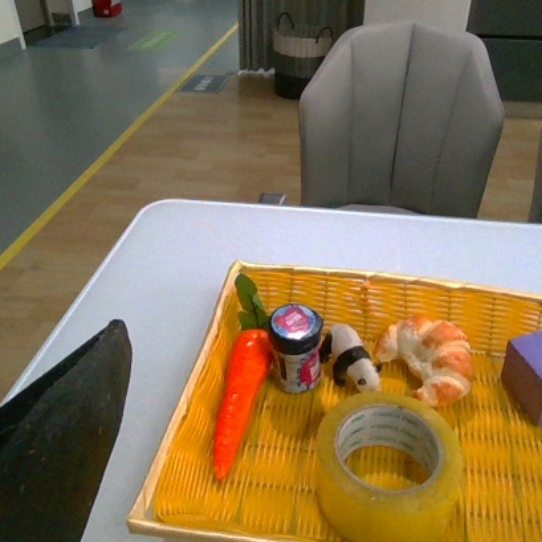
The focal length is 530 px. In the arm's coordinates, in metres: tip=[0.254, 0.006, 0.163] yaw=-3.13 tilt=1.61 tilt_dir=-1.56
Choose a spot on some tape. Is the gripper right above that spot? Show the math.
Tape: pixel (365, 512)
Where the gripper would land: below the picture
Offset right in the picture ≈ 0.052 m
Offset up in the picture ≈ 0.149 m
Picture right, in the arm's axes = (cos(yaw), sin(yaw)) = (cos(-3.13), sin(-3.13)) = (-1.000, -0.012)
Picture up, in the arm's axes = (-sin(yaw), cos(yaw)) = (0.012, -1.000)
Move = offset right × picture right + offset up × picture up = 0.052 × (-1.000, -0.012) + 0.149 × (0.012, -1.000) = (-0.050, -0.150) m
Goal = tip + move = (0.254, 0.006) + (-0.050, -0.150) = (0.204, -0.144) m
Distance to move = √((-0.050)² + (-0.150)²) = 0.158 m
Lined up (within 0.02 m)? 0.158 ≥ 0.02, so no
